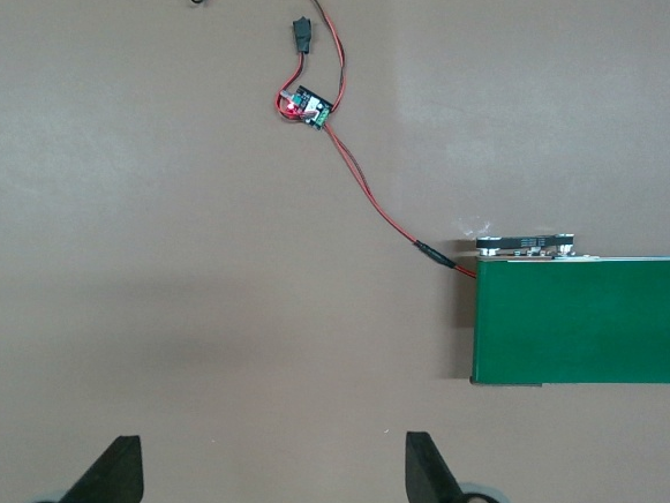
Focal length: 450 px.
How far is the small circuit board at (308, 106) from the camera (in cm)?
55.4
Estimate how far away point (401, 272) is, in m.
0.588
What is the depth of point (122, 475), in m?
0.134
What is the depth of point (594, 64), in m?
0.531
